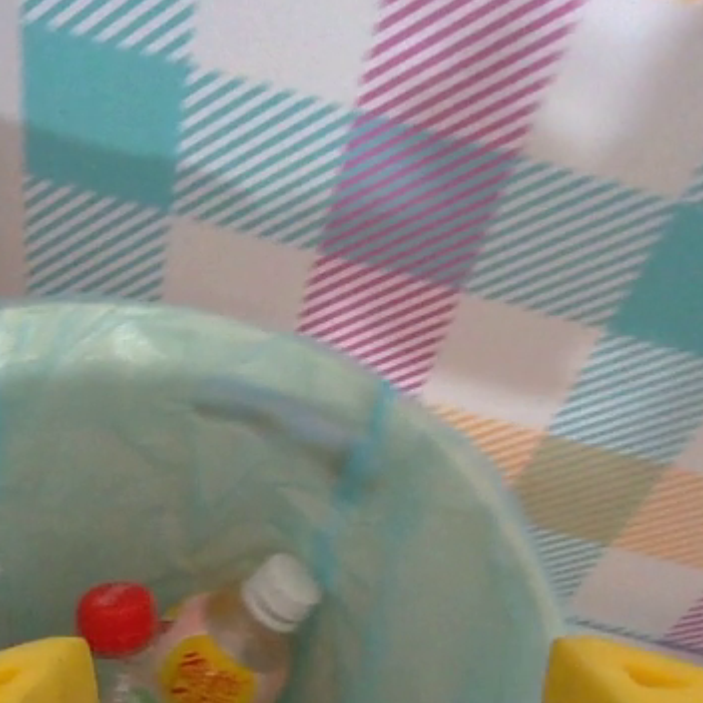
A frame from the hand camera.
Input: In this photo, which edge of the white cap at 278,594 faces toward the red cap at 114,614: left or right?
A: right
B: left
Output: B
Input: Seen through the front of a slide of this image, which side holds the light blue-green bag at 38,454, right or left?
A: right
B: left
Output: B
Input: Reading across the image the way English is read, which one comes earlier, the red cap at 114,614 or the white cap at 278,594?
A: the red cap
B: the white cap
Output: A
